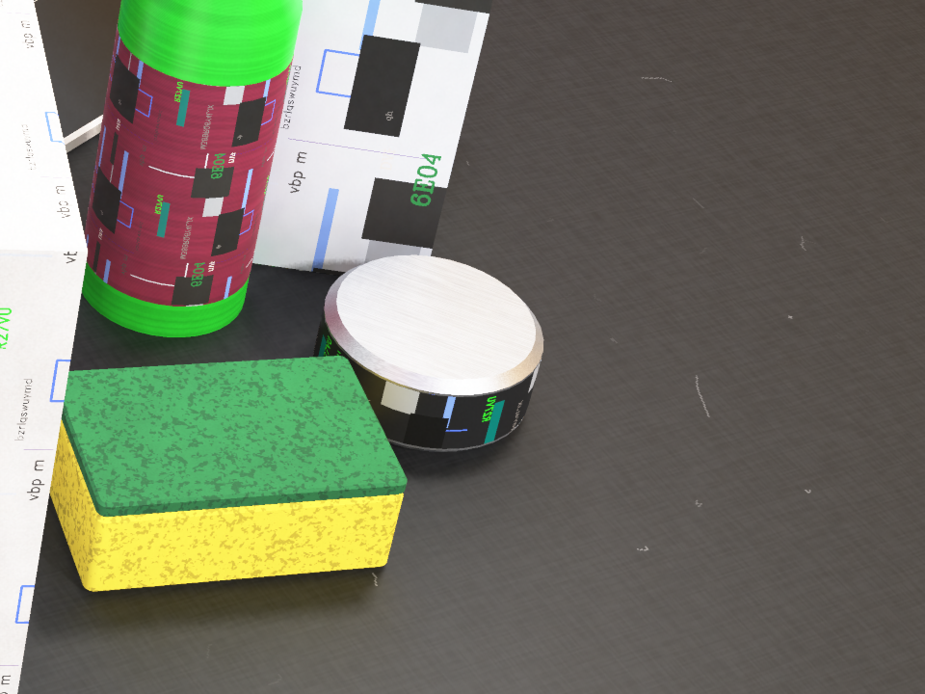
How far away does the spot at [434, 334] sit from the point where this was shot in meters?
Approx. 1.123m
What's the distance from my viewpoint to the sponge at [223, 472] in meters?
Approx. 1.025m
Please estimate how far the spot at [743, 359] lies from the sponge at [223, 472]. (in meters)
Approx. 0.274m
